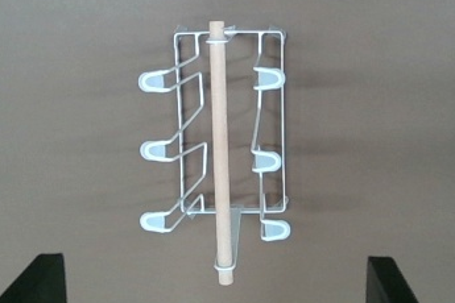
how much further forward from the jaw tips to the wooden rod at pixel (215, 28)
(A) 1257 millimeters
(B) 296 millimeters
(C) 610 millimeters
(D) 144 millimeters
(B) 296 millimeters
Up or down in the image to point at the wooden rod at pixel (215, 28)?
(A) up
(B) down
(A) up
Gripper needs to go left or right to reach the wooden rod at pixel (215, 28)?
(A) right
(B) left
(B) left
